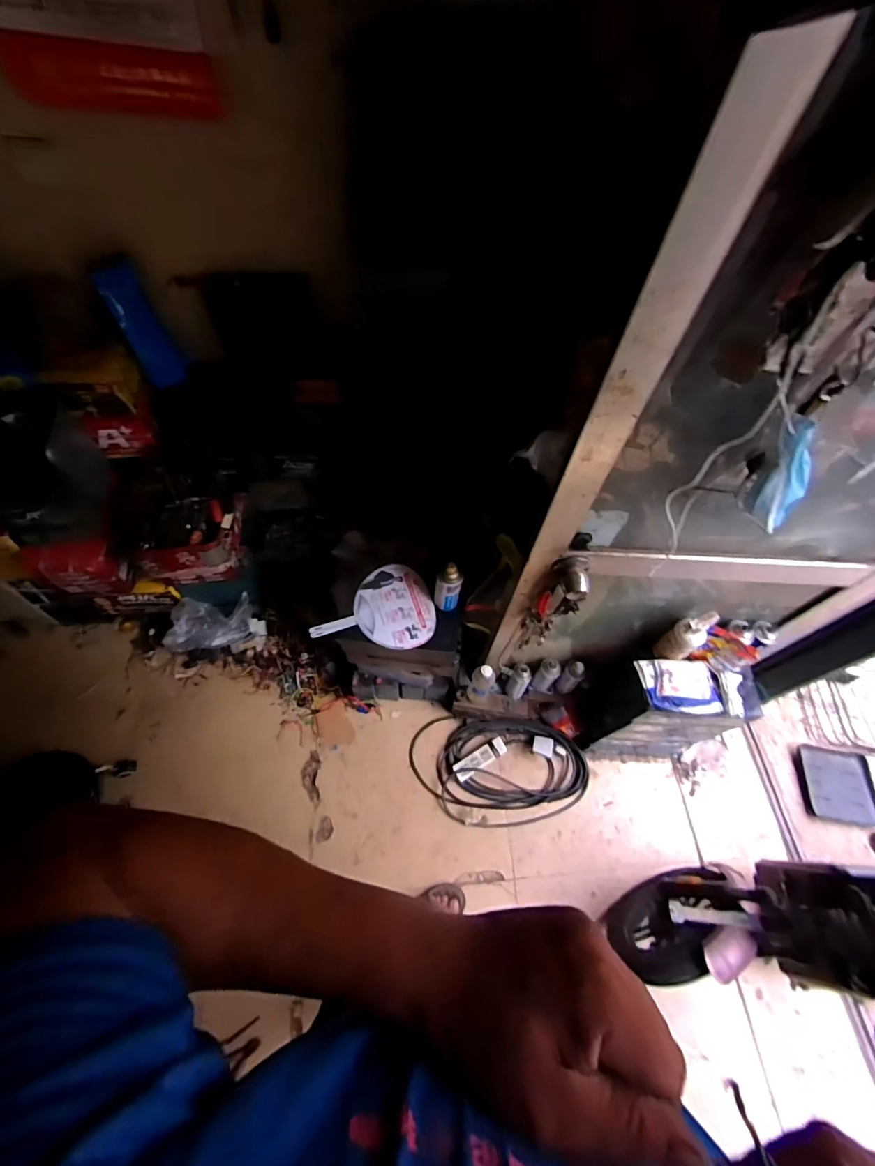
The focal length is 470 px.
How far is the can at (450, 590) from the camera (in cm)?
114.2
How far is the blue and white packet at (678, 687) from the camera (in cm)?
113.7
